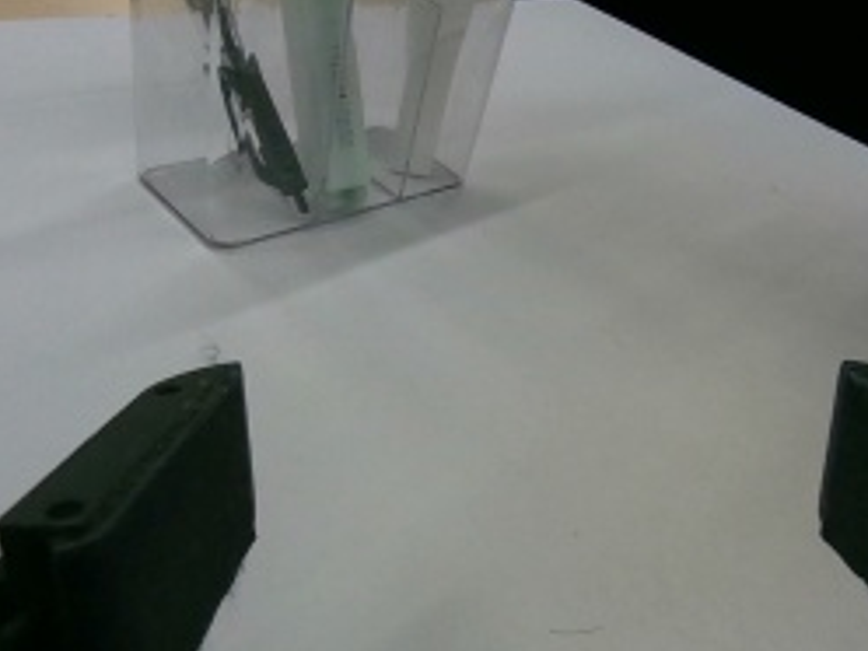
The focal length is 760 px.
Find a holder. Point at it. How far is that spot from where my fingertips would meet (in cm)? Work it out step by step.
Where the fingertips would meet: at (543, 401), depth ≈ 11.4 cm
Holder: at (316, 61), depth ≈ 24.0 cm
Forward = object depth - fingertip depth = 24.0 - 11.4 = 12.6 cm
Right of the fingertips ≈ -6.1 cm
Down from the fingertips ≈ -9.9 cm
Distance = √(forward² + right² + down²) = √(12.6² + (-6.1)² + (-9.9)²) = 17.1 cm
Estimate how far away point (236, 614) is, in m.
0.17
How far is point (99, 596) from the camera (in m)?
0.06
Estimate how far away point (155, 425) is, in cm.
8.0
